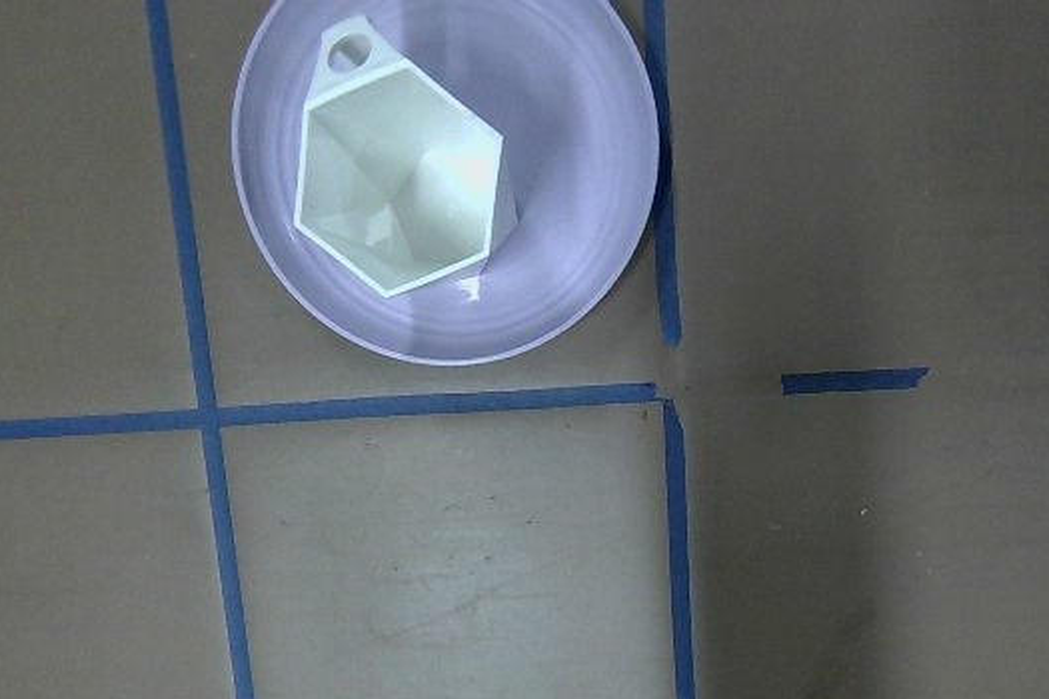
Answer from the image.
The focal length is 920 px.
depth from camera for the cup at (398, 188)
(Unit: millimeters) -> About 450 mm.
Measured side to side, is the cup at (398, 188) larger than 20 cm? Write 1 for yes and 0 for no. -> 0
